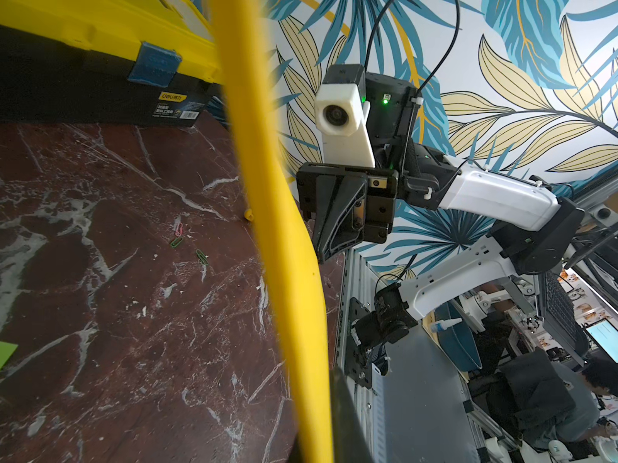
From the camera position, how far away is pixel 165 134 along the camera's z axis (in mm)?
536

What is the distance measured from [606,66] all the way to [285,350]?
2.875ft

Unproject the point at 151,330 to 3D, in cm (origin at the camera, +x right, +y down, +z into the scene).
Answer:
(-18.5, 10.9, 32.2)

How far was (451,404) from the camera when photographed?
2.337 ft

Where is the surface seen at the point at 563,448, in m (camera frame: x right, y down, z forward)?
(0.795, 0.634, 0.751)

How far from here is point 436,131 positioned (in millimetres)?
645

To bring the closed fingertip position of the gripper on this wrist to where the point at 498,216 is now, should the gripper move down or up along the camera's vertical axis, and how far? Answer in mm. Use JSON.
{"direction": "up", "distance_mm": 71}

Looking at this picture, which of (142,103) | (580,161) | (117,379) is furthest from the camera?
(580,161)

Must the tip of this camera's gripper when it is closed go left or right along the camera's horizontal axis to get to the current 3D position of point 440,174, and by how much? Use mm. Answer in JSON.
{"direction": "right", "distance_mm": 161}

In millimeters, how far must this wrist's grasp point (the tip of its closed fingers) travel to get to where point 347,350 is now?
479

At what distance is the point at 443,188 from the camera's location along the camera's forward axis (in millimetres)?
324

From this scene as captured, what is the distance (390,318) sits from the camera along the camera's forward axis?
505 millimetres

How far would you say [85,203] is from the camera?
13.97 inches

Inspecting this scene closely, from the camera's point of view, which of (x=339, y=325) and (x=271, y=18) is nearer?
(x=339, y=325)

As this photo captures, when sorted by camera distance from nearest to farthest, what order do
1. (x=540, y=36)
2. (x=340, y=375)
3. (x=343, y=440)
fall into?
(x=343, y=440)
(x=340, y=375)
(x=540, y=36)

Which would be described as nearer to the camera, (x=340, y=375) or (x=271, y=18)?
(x=340, y=375)

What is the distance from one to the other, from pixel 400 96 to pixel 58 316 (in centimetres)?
40.7

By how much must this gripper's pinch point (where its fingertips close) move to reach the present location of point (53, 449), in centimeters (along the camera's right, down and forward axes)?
(-21.2, 11.5, 13.1)

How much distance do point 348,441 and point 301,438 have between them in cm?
1.2

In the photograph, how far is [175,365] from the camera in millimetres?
318

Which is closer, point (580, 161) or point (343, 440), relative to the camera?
point (343, 440)

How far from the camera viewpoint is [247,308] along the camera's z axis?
17.01 inches

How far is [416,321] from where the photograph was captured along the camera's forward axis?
49.2cm

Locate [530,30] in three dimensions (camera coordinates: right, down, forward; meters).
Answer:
(0.474, -0.403, 0.518)

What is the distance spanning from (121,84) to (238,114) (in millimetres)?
464

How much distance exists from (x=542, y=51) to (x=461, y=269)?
19.68 inches

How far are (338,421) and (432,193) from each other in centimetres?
31.0
